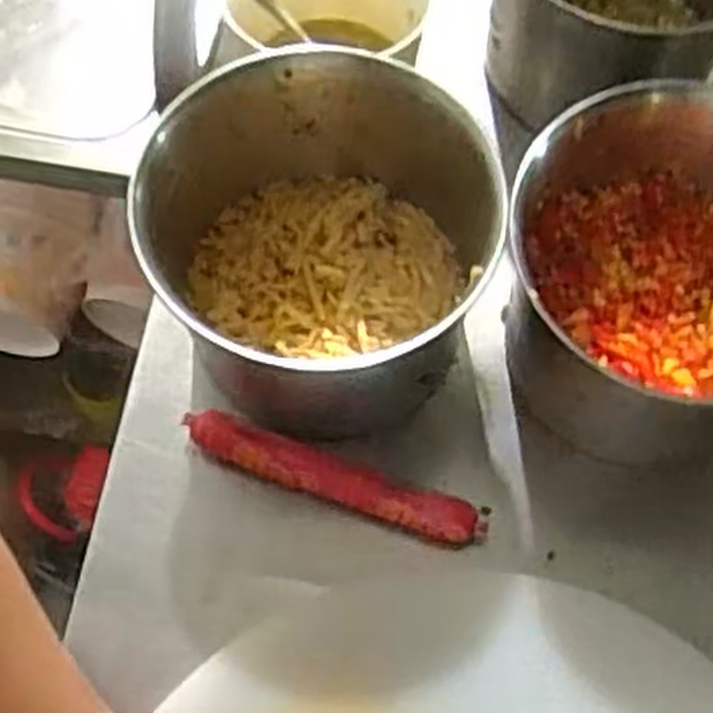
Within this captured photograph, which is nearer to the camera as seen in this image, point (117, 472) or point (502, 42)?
point (117, 472)

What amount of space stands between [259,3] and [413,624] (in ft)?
1.237

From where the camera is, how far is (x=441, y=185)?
0.593 meters

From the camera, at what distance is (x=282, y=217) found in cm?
60.9

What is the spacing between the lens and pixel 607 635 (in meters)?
0.502

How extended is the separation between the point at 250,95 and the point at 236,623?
0.928 ft

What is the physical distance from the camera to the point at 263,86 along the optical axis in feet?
1.834

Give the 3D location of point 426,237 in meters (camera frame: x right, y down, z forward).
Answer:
(0.042, -0.067, 0.600)

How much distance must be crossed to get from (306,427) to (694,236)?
0.248 metres

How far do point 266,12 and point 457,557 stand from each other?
34.5 cm

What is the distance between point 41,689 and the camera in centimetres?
37.9

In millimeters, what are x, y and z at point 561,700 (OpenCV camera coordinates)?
(106, 177, 488)

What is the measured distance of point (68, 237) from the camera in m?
0.963

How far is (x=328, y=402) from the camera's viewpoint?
1.861ft

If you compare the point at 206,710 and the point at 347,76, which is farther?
the point at 347,76

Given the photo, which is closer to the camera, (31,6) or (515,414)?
(515,414)

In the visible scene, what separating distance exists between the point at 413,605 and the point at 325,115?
273 millimetres

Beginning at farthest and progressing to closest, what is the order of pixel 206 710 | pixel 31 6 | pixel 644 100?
pixel 31 6 → pixel 644 100 → pixel 206 710

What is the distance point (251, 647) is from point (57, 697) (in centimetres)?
14.6

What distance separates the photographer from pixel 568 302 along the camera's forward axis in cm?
55.7

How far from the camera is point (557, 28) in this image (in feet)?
2.057

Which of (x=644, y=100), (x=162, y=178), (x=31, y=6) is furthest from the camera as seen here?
(x=31, y=6)

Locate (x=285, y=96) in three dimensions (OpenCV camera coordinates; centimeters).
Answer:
(-3.7, -13.6, 56.3)
